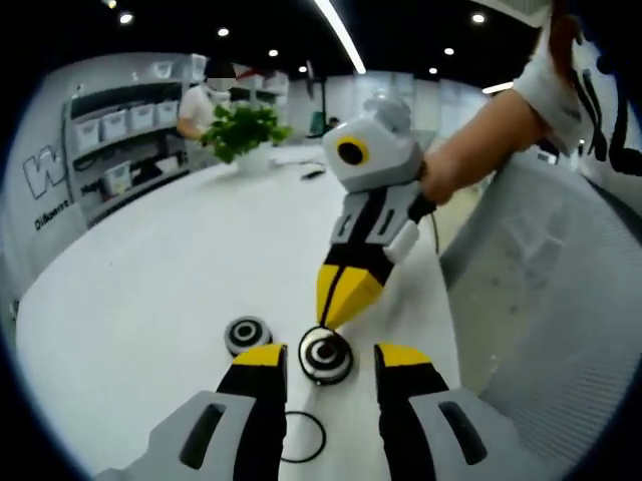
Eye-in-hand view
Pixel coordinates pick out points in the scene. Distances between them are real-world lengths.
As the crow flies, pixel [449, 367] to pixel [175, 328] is 0.275m.
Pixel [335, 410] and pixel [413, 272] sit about 0.192m from each other.
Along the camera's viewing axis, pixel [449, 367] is 0.141m out.
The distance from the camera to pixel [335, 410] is 0.122m.
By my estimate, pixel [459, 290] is 0.251m from the camera.
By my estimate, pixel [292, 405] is 0.124m from the camera.
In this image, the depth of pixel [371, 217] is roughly 0.188m.
